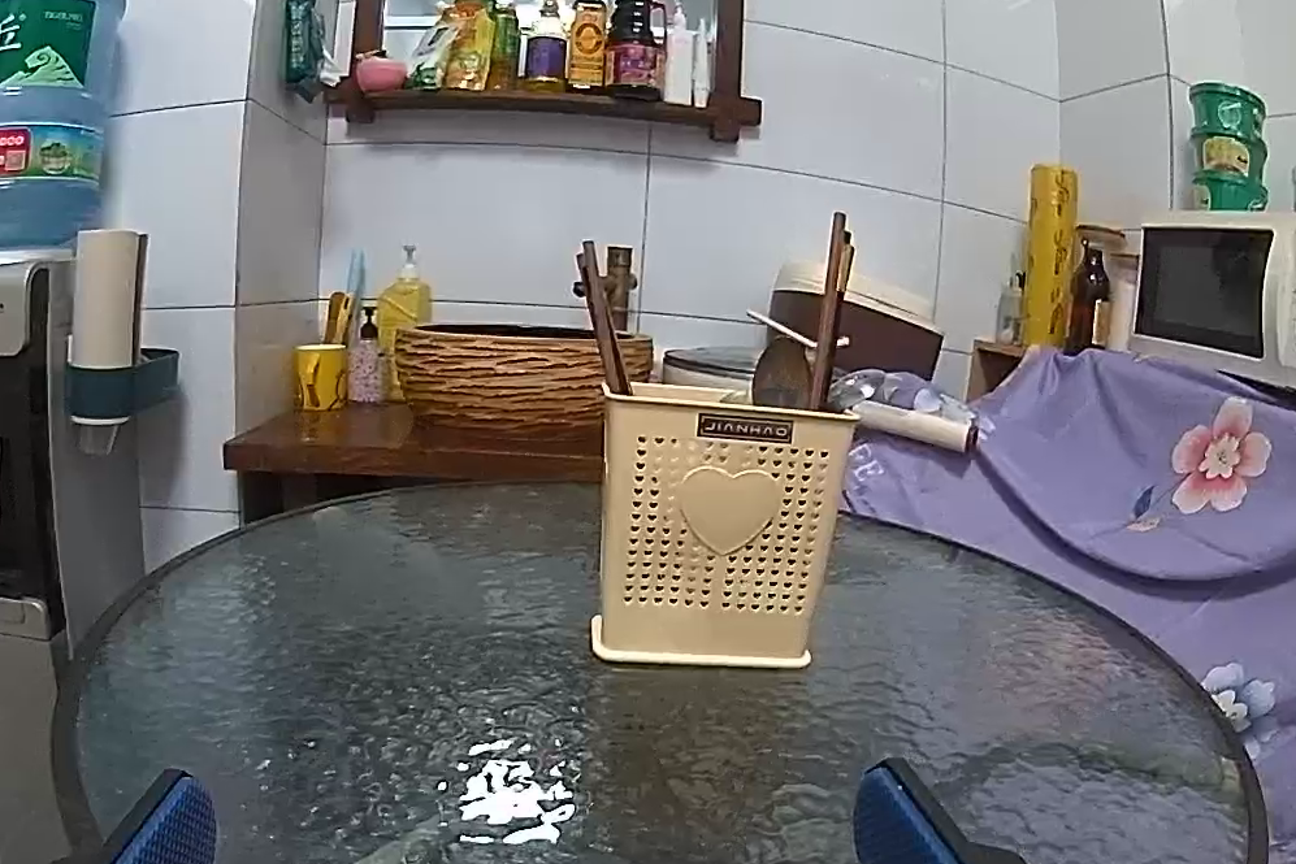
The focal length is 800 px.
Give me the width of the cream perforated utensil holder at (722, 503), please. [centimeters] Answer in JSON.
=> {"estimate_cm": 13.2}
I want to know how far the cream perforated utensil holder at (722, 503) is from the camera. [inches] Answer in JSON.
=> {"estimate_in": 16.9}
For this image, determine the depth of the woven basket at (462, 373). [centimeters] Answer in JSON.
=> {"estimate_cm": 103.6}
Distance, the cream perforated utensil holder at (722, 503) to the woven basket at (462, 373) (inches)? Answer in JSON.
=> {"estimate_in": 26.3}
